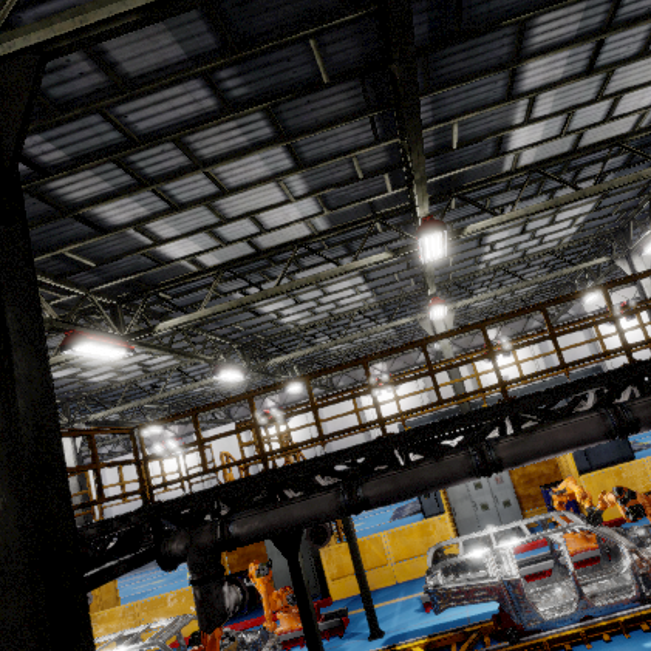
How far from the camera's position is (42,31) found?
448 cm

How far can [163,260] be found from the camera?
1147 cm

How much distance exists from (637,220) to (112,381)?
21.0m

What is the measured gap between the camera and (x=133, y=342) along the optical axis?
13.0 metres

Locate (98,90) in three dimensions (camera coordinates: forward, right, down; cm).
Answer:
(657, -272, -287)

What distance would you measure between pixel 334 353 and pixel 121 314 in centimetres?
1527

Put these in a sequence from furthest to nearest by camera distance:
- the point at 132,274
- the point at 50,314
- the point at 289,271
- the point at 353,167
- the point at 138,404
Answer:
the point at 138,404, the point at 289,271, the point at 132,274, the point at 50,314, the point at 353,167

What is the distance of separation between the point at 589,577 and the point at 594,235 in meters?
12.8

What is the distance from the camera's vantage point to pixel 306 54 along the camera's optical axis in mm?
6629

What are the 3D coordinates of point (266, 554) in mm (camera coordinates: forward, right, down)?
(17337, -1933, 7918)

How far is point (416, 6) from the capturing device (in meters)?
6.21

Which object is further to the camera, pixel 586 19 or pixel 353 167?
pixel 353 167

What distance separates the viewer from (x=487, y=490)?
15201mm

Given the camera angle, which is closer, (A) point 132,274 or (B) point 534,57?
(B) point 534,57

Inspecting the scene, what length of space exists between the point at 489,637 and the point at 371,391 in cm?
543

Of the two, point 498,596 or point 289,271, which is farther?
point 289,271

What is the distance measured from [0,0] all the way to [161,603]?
16095 mm

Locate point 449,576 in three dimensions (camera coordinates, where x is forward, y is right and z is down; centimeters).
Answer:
(973, 255, 511)

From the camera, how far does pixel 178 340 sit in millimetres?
17520

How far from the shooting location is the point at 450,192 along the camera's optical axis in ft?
36.9

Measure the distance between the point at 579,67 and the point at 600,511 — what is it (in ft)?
24.8

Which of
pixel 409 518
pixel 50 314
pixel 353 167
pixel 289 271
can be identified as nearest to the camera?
pixel 353 167

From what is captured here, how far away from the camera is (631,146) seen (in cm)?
1123
